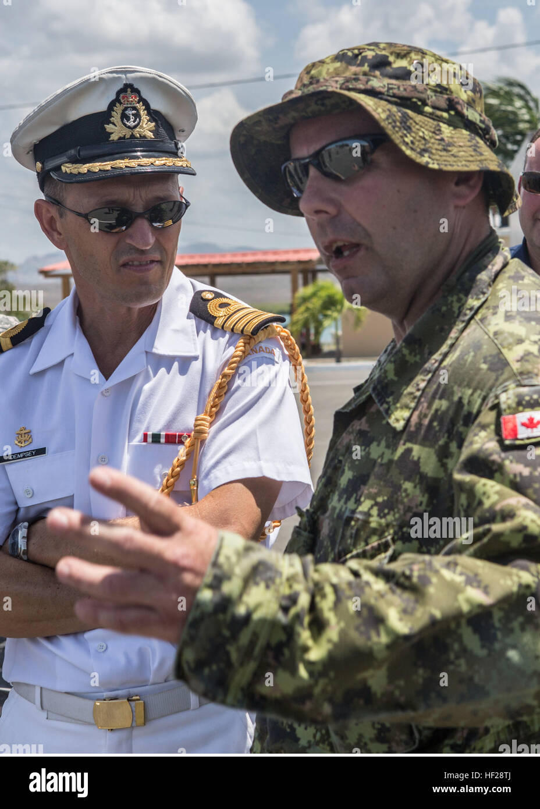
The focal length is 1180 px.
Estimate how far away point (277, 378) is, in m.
1.521
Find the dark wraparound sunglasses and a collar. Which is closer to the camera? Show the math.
Dark wraparound sunglasses: pixel (128, 217), depth: about 148.8 cm
Collar: pixel (432, 336), depth: about 113.0 cm
Comparison: 113.0 < 148.8
Answer: collar
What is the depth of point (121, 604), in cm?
96.9
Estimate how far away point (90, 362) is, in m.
1.525
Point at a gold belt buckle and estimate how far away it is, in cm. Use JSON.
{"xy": [118, 713], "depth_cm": 139.7}
